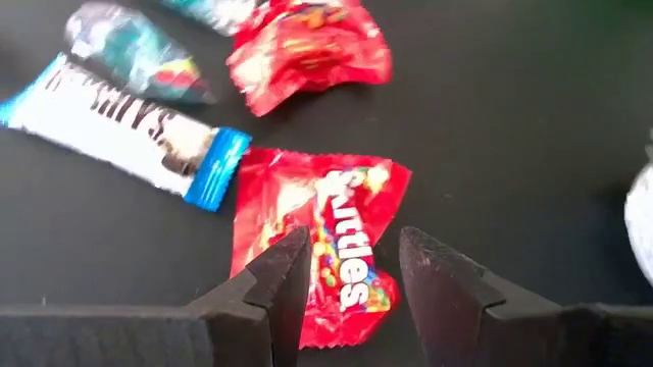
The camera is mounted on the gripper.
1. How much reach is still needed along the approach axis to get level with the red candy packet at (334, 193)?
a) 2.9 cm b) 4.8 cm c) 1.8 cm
a)
